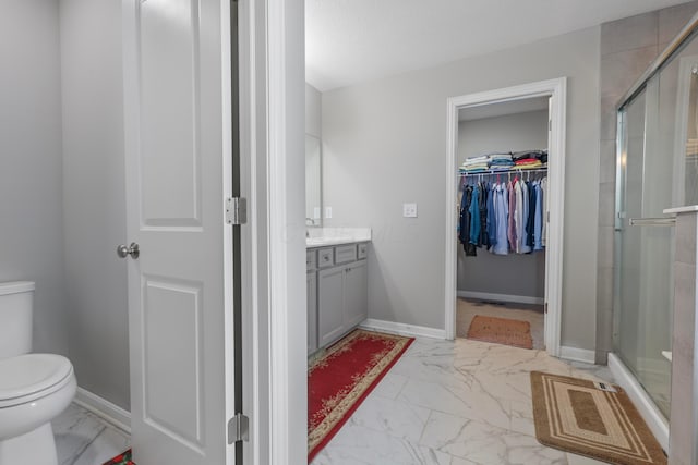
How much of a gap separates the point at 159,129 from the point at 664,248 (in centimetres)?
232

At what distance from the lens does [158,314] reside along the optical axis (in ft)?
3.84

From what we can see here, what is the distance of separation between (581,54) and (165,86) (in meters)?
2.61

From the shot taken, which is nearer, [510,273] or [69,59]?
[69,59]

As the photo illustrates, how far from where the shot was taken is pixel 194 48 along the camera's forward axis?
3.36ft

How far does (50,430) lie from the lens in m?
1.16

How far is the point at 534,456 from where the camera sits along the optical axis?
4.38ft

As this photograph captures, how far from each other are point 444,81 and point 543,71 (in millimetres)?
707

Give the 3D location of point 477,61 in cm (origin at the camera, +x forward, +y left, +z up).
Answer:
(251, -102, 136)

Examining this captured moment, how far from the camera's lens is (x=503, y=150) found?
4.00 meters

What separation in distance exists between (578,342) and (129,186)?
9.47 ft

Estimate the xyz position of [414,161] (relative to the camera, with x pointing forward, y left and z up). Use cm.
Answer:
(275, -57, 62)

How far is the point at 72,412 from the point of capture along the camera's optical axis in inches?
63.6

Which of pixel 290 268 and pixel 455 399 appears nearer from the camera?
pixel 290 268

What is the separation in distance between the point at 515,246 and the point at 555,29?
2.13m

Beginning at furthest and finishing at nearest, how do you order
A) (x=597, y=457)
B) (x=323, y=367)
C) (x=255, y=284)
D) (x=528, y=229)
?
(x=528, y=229) → (x=323, y=367) → (x=597, y=457) → (x=255, y=284)

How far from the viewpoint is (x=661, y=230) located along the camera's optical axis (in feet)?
5.19

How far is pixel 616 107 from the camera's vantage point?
6.84 ft

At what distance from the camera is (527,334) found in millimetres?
2812

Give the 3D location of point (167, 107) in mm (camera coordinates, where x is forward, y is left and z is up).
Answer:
(1116, 641, 443)

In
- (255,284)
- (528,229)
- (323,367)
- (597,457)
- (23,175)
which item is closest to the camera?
(255,284)

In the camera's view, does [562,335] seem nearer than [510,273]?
Yes

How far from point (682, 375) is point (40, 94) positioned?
2808mm
